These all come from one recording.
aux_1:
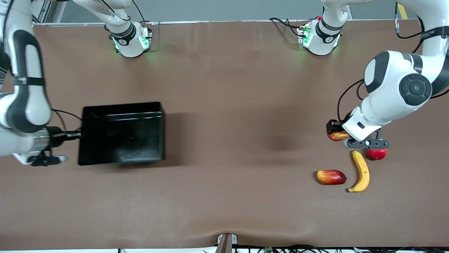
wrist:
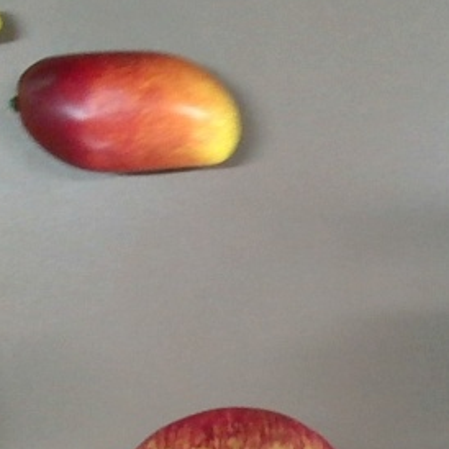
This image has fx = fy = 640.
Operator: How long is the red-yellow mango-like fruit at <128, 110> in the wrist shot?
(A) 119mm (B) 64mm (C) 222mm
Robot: A
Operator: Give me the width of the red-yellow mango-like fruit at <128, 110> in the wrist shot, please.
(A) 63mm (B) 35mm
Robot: A
